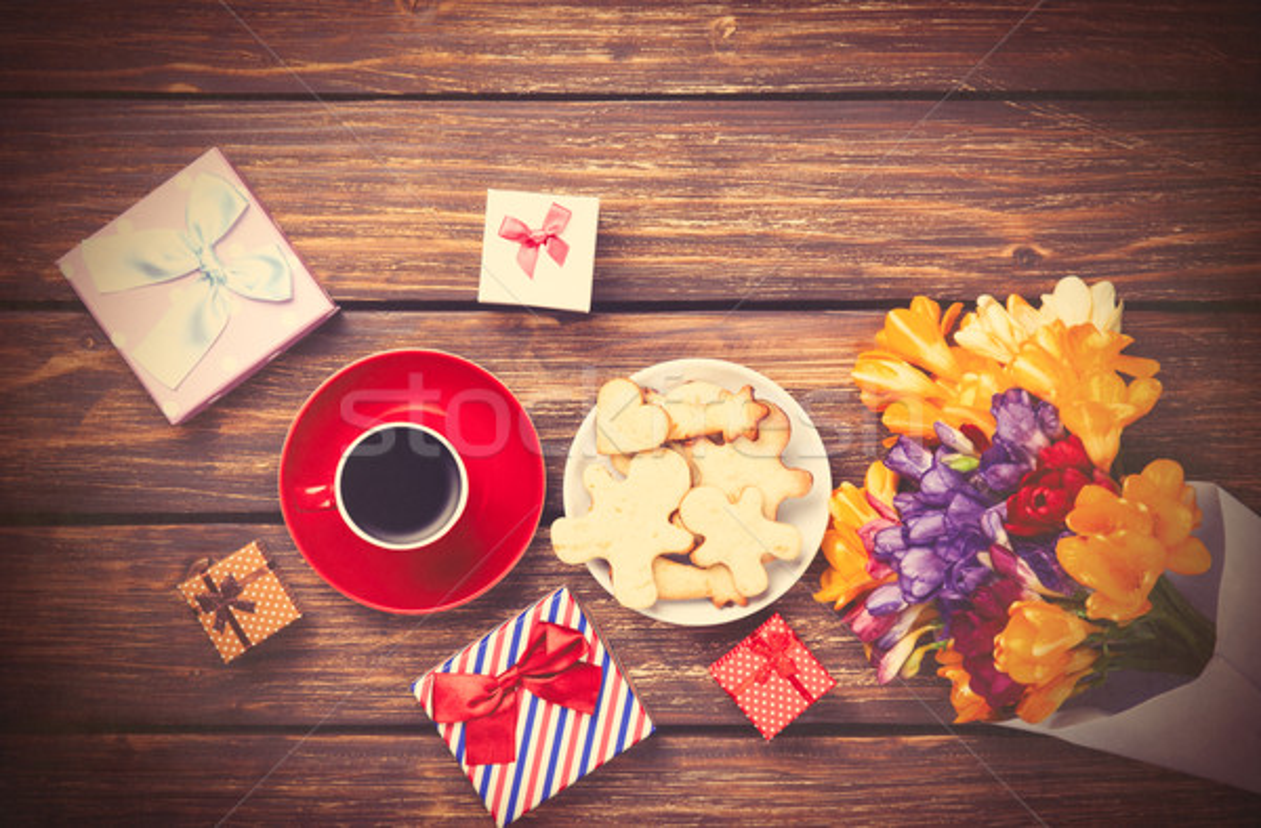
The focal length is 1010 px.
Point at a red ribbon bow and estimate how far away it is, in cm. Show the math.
Position in the image: (503, 690)
Opposite edges: (444, 723), (589, 648)
Size in pixels = √((589 − 444)² + (723 − 648)²) = 163 px
Real size ≈ 9.3 cm
Depth = focal length × real size ÷ size in pixels = 1010 × 9.3 ÷ 163 = 57.6 cm
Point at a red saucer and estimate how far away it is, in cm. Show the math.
Position in the image: (476, 442)
Opposite edges: (377, 354), (459, 604)
Size in pixels = √((459 − 377)² + (604 − 354)²) = 263 px
Real size ≈ 14.5 cm
Depth = focal length × real size ÷ size in pixels = 1010 × 14.5 ÷ 263 = 55.7 cm
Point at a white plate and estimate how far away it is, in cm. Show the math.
Position in the image: (789, 511)
Opposite edges: (631, 377), (803, 572)
Size in pixels = √((803 − 631)² + (572 − 377)²) = 260 px
Real size ≈ 14.6 cm
Depth = focal length × real size ÷ size in pixels = 1010 × 14.6 ÷ 260 = 56.7 cm
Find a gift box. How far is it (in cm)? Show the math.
Position in the image: (196, 286)
Opposite edges: (135, 204), (257, 368)
Size in pixels = √((257 − 135)² + (368 − 204)²) = 204 px
Real size ≈ 12.0 cm
Depth = focal length × real size ÷ size in pixels = 1010 × 12.0 ÷ 204 = 59.4 cm
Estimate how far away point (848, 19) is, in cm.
61.1
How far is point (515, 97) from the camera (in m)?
0.609
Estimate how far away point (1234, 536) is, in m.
0.491
